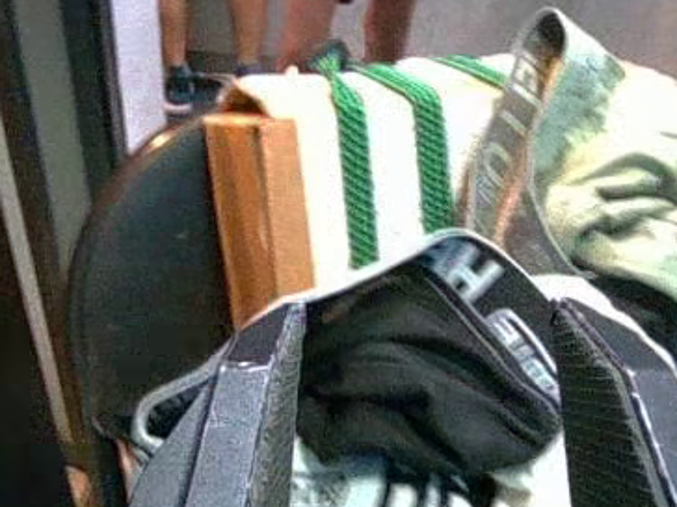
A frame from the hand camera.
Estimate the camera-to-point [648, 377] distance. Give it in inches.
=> ~3.3 inches
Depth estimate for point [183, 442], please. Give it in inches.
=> ~3.1 inches
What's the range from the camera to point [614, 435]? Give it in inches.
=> ~3.2 inches
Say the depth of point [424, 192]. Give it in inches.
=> ~13.8 inches
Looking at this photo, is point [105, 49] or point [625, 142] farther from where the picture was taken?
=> point [105, 49]
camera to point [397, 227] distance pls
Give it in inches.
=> ~13.7 inches
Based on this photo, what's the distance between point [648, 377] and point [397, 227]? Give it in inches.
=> ~10.5 inches
